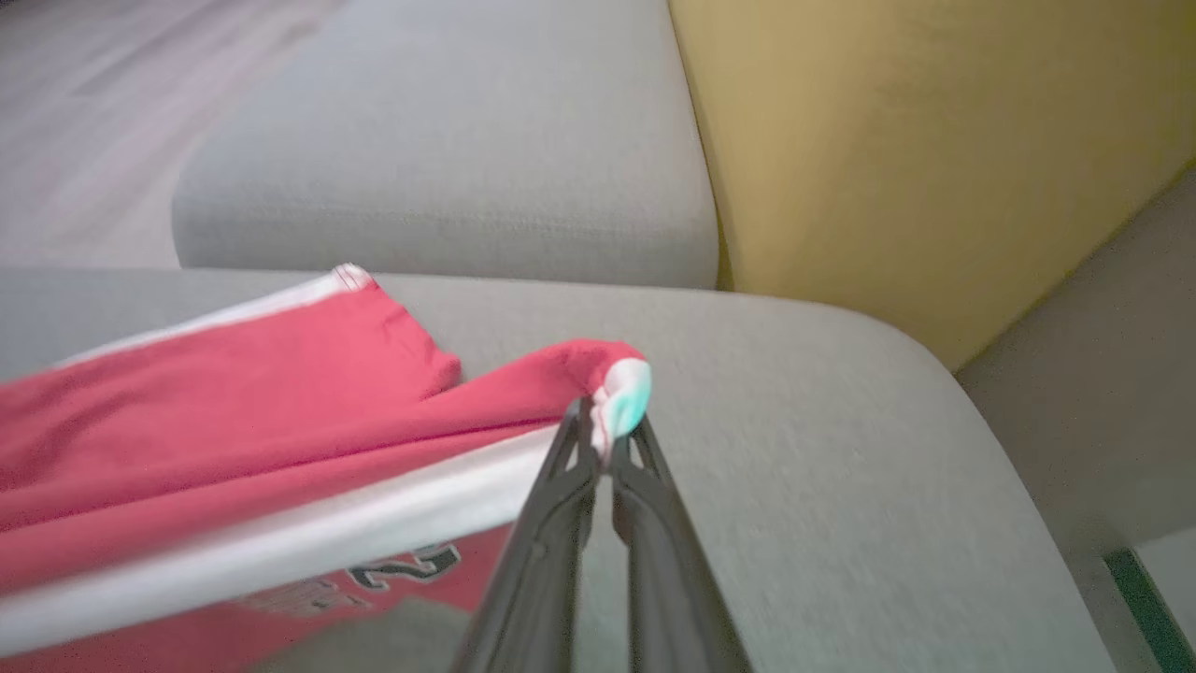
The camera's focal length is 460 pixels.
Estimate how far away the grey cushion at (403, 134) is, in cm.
49.0
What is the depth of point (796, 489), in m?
0.243
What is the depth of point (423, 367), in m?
0.256
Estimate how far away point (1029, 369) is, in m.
0.489
